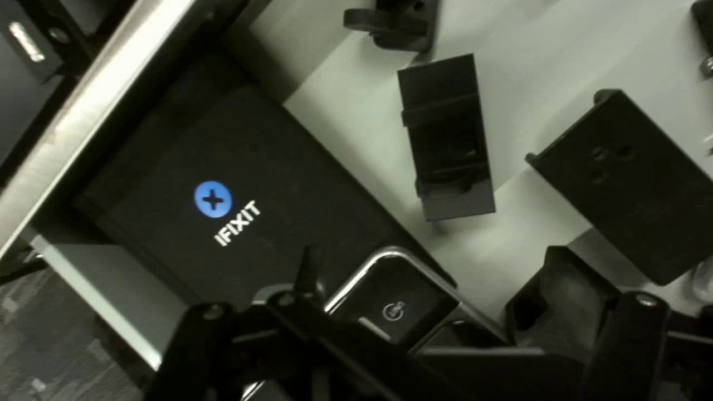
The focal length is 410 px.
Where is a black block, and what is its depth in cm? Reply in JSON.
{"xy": [449, 139], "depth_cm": 19.3}
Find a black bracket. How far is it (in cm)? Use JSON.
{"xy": [629, 183], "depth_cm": 17.2}
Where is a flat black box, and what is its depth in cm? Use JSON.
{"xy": [239, 167], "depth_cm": 21.8}
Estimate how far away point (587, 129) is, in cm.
16.9
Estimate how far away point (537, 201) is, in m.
0.22
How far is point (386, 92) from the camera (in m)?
0.22
